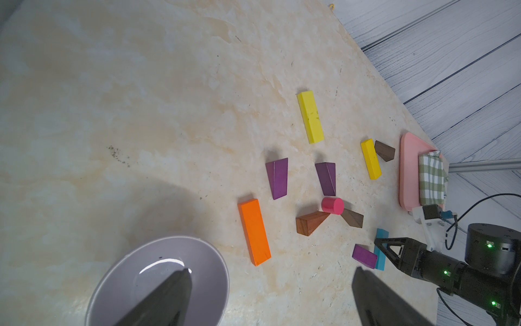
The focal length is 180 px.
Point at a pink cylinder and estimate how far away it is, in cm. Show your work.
Location: (332, 204)
Endpoints: (321, 204), (343, 206)
Size in the image = √((343 − 321)² + (206 − 204)²) = 22 px
Actual size ≈ 4.0 cm
Distance = focal length × actual size ÷ size in the image = 180 × 4.0 ÷ 22 = 32.7 cm
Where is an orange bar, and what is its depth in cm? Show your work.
Location: (248, 207)
Endpoints: (247, 201), (262, 262)
Size in the image = √((262 − 247)² + (262 − 201)²) = 63 px
Actual size ≈ 9.0 cm
Distance = focal length × actual size ÷ size in the image = 180 × 9.0 ÷ 63 = 25.7 cm
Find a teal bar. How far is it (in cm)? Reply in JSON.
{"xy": [382, 233], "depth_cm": 45.0}
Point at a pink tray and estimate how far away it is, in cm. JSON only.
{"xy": [413, 146], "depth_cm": 57.4}
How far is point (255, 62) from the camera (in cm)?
30.0
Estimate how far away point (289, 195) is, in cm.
32.3
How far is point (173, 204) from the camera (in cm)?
22.9
